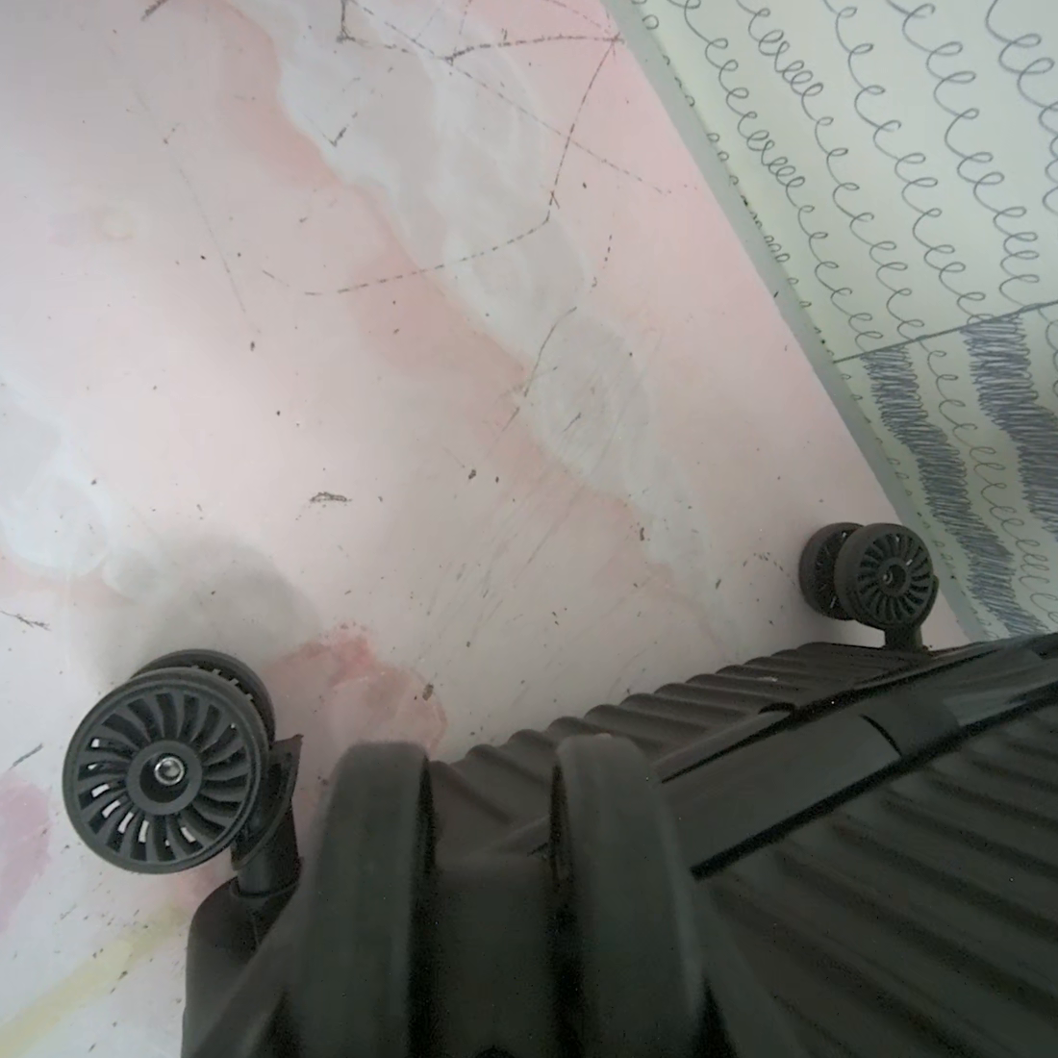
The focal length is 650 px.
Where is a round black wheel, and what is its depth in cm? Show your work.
Position in the image: (164, 758)
Opposite edges: (71, 740), (255, 798)
Apparent size = √((255 - 71)² + (798 - 740)²) = 193 px
True size ≈ 4.9 cm
Distance = focal length · true size / apparent size = 650 · 4.9 / 193 = 16.5 cm
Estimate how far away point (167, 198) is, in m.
0.216
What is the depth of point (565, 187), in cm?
29.4
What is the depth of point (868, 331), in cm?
38.9
